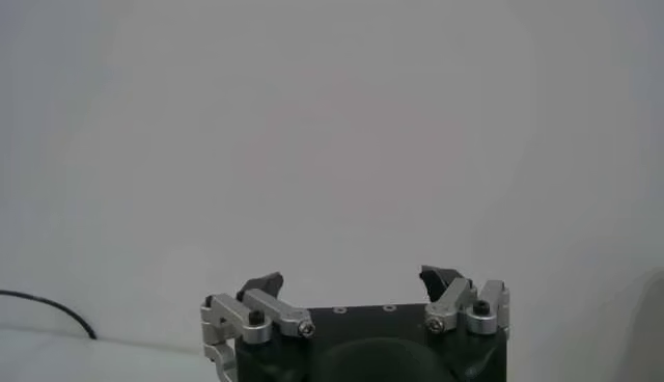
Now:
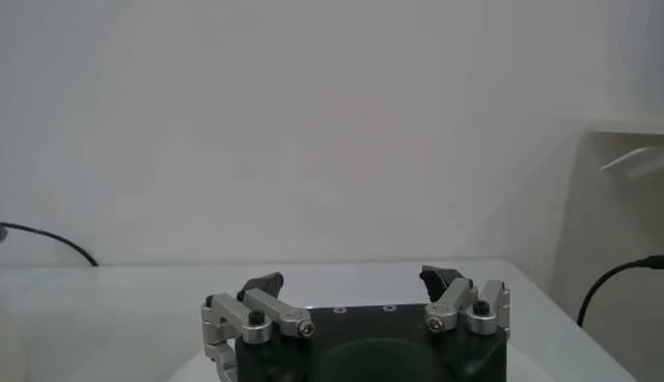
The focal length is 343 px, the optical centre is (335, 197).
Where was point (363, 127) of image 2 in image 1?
[395, 235]
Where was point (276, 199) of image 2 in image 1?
[291, 299]
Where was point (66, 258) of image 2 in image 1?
[66, 329]
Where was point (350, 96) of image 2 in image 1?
[383, 201]
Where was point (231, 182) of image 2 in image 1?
[245, 275]
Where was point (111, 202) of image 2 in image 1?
[118, 279]
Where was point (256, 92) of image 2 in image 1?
[281, 187]
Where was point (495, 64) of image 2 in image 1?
[552, 185]
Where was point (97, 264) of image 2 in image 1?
[95, 337]
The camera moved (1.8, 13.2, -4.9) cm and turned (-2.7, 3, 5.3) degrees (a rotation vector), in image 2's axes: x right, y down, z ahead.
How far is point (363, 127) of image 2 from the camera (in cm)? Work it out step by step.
Same point in image 1: (395, 235)
Lens distortion: small
Without the rotation = (395, 235) rotated by (2.7, -3, -5.3) degrees = (379, 214)
Disparity in y = 214 - 127 = 87 px
Pixels from centre = 214 - 197 = 17 px
Depth = (focal length × move down - pixels from centre × move ahead) / disparity = (343 × 13.2 - 17 × (-4.9)) / 87 = (4527.6 - (-83.3)) / 87 = 4610.9 / 87 = 53.0 cm
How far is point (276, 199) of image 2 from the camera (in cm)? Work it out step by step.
Same point in image 1: (291, 299)
Lens distortion: small
Without the rotation = (291, 299) rotated by (2.7, -3, -5.3) degrees = (282, 287)
Disparity in y = 287 - 199 = 88 px
Pixels from centre = 287 - 197 = 90 px
Depth = (focal length × move down - pixels from centre × move ahead) / disparity = (343 × 13.2 - 90 × (-4.9)) / 88 = (4527.6 - (-441)) / 88 = 4968.6 / 88 = 56.5 cm
